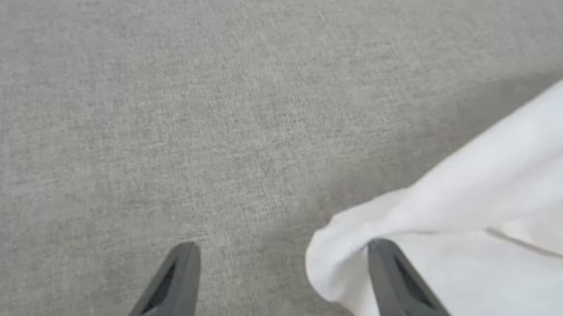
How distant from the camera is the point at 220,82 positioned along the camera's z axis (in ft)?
0.731

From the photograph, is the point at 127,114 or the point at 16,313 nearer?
the point at 16,313

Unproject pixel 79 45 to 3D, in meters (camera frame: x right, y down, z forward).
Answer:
(-0.111, -0.062, 0.238)

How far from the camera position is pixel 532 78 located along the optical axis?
226 mm

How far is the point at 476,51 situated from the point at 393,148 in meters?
0.089

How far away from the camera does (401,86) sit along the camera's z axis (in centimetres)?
22.1

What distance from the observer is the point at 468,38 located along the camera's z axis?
0.805ft

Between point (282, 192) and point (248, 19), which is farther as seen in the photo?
point (248, 19)

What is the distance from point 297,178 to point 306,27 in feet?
0.343

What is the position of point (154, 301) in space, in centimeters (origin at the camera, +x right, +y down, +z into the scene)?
(-2.6, 2.9, 8.4)

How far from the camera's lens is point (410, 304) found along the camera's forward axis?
76 mm

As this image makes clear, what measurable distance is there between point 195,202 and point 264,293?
1.97 inches

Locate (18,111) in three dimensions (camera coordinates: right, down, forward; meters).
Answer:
(-0.129, -0.023, 0.211)

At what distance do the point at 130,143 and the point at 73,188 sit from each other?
1.25 inches

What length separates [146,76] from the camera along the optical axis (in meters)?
0.226

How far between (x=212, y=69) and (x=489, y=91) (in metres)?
0.144

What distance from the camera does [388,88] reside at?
220mm

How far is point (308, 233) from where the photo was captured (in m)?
0.173

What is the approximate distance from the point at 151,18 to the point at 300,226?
0.158 m

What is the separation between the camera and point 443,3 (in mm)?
267

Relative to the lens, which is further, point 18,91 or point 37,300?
point 18,91
